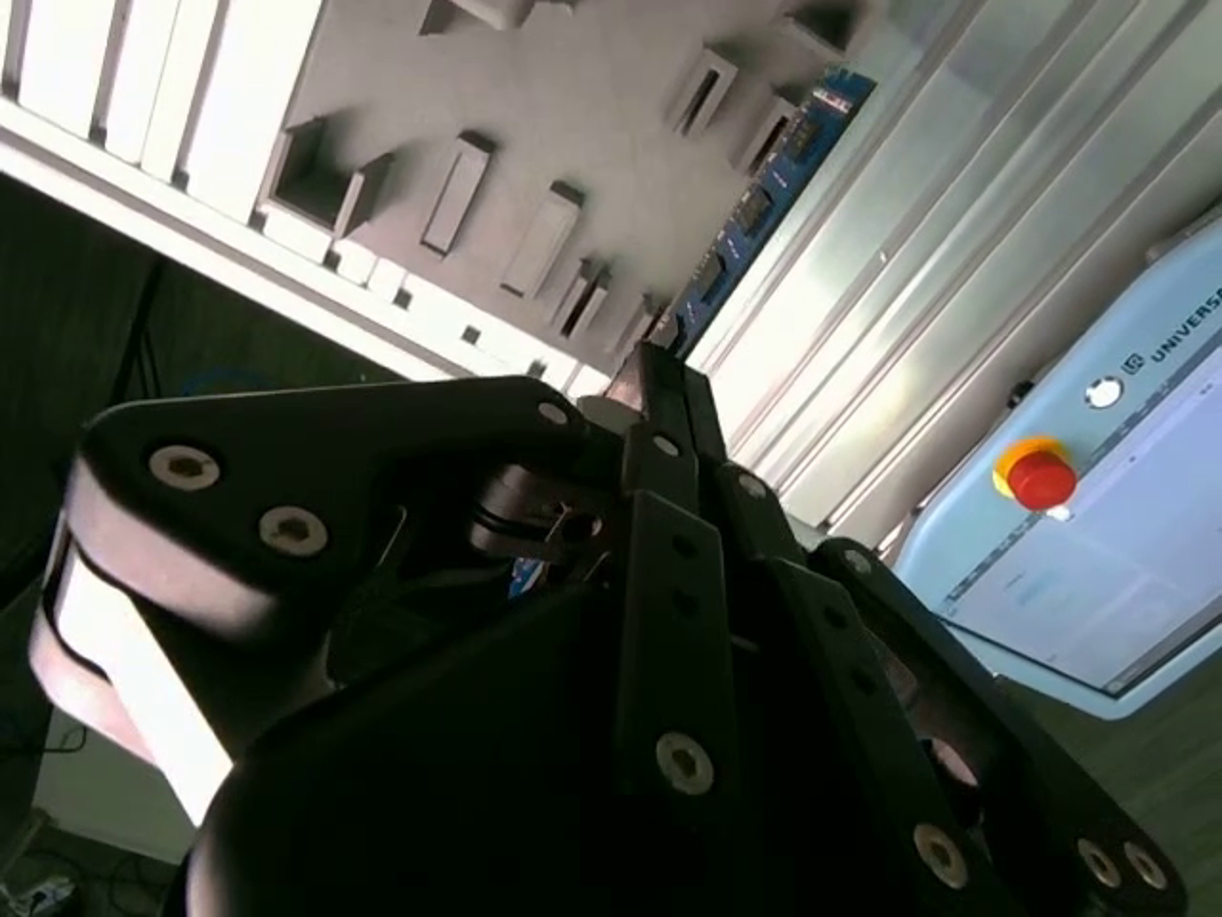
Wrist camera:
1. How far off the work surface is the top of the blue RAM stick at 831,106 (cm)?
21.6
